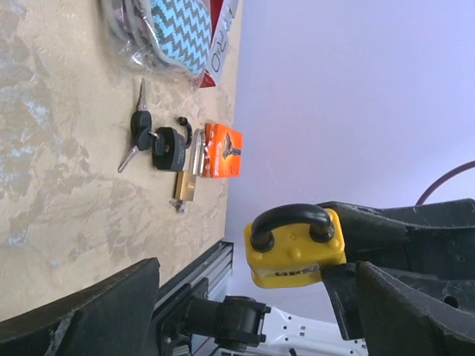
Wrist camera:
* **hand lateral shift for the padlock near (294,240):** Right by 18 mm.
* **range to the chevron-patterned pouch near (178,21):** 346 mm.
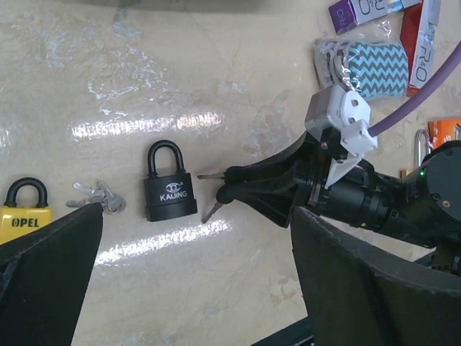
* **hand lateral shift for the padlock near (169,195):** Left by 38 mm.
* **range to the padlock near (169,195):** 352 mm.
